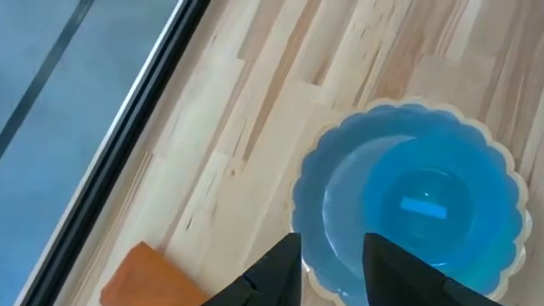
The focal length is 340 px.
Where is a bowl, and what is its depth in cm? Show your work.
Location: (406, 168)
Opposite edges: (292, 222), (525, 186)
Size in the image = sqrt((525 - 292)**2 + (222 - 186)**2) = 236 px
Real size ~ 22.9 cm
Depth = focal length * real size / size in the image = 340 * 22.9 / 236 = 33.0 cm
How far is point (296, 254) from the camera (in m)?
0.089
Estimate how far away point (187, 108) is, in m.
0.406
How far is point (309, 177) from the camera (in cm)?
35.4
